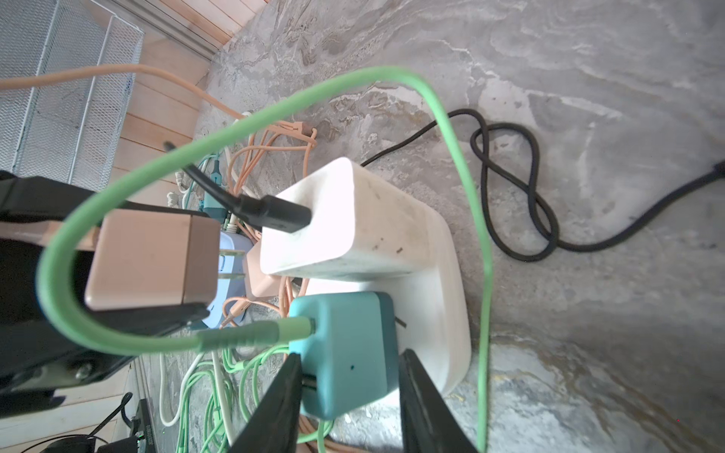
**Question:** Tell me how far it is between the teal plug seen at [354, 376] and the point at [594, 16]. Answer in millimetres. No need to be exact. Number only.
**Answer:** 177

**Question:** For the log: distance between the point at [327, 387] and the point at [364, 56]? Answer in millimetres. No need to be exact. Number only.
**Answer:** 232

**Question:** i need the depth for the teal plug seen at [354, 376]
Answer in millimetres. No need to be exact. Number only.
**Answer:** 91

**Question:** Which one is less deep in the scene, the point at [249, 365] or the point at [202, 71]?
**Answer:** point at [249, 365]

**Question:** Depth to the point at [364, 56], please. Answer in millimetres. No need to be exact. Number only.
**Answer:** 220

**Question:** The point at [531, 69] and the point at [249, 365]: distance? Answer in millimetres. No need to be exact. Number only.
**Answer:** 302

